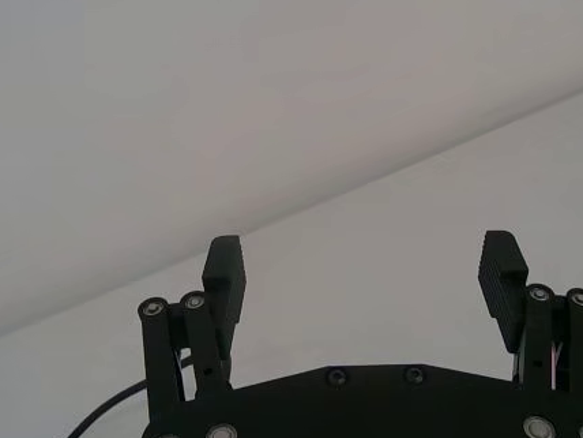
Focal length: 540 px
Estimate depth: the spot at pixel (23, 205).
40.4 cm
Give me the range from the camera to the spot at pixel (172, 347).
14.9 cm
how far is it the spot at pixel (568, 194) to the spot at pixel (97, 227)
36.6 cm
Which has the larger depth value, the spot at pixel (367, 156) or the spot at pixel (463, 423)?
the spot at pixel (367, 156)
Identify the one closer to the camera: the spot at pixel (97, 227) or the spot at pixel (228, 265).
the spot at pixel (228, 265)
